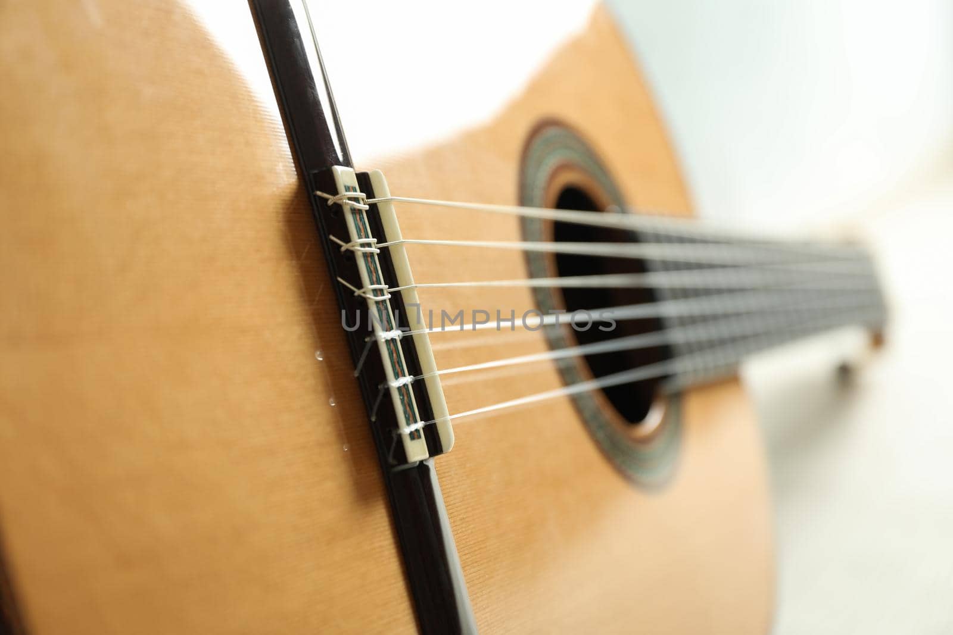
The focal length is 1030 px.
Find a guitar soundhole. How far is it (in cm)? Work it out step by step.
Position in the image: (617, 406)
Edges: (542, 124), (651, 487)
Size in pixels = sqrt((651 - 542)^2 + (487 - 124)^2) = 379 px
Actual size ≈ 12.3 cm
Distance = focal length * actual size / size in pixels = 1030 * 12.3 / 379 = 33.4 cm
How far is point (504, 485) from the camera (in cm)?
26.5
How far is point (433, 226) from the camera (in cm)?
26.8
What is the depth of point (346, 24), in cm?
26.3
